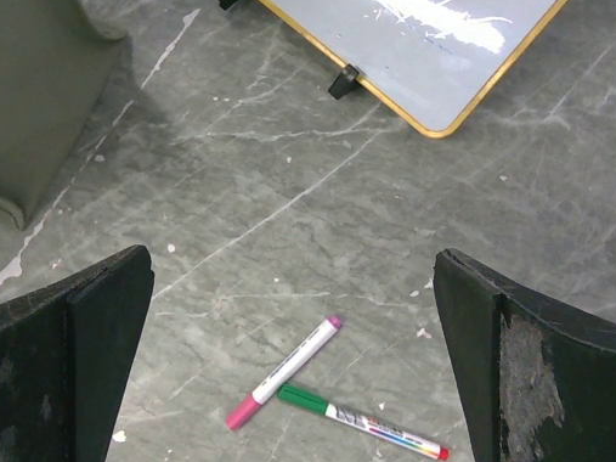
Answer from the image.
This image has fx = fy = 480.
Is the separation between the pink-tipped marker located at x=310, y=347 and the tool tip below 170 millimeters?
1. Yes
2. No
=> 2.
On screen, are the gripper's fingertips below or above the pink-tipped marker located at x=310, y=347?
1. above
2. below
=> 1.
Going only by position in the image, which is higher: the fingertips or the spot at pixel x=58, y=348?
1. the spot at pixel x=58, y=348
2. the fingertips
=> 2.
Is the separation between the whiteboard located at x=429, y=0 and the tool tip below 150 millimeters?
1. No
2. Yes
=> 1.
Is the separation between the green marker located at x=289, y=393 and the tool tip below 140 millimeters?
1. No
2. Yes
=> 1.
